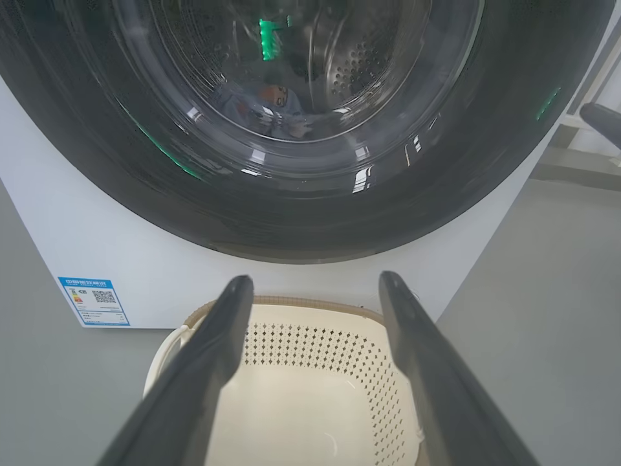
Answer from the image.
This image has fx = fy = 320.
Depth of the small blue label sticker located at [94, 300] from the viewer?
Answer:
0.441m.
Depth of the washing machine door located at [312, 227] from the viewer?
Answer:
0.335m.
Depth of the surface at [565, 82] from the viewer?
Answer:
0.241m.
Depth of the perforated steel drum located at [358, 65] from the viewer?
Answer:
0.304m.
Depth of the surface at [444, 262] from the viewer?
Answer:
0.447m.
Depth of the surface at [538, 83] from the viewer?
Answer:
0.249m.
